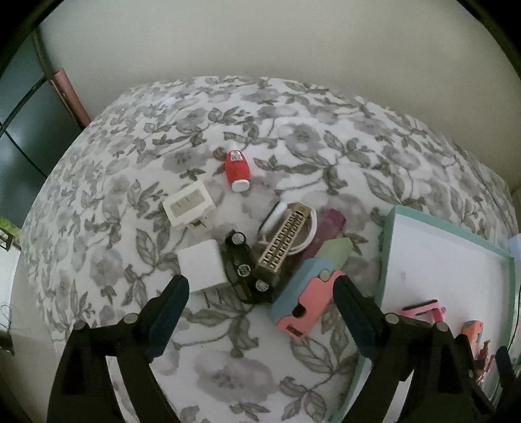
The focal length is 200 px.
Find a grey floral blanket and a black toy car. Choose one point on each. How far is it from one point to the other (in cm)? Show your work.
Grey floral blanket: pixel (100, 243), depth ~ 22.2 cm
Black toy car: pixel (252, 290), depth ~ 15.3 cm
Gap across the image ~ 22.7 cm
Depth gap = 22.2 - 15.3 = 6.9 cm
Distance = sqrt(gap across the image**2 + depth gap**2) = sqrt(22.7**2 + 6.9**2) = 23.7 cm
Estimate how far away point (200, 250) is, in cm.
17.6
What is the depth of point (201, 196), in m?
0.204
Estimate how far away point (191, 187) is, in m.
0.207
